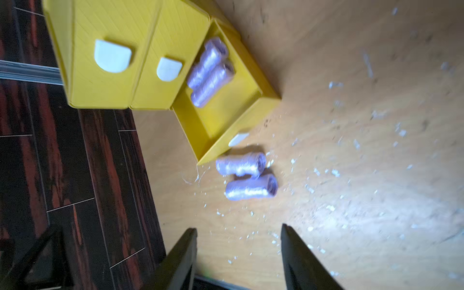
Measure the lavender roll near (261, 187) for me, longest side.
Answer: approx. 103 mm
